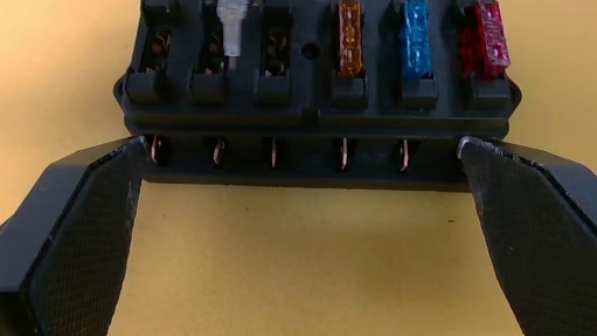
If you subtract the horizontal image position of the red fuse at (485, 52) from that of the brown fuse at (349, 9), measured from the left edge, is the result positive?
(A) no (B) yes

(A) no

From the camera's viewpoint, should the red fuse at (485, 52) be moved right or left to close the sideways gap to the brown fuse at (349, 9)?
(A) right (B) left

(B) left

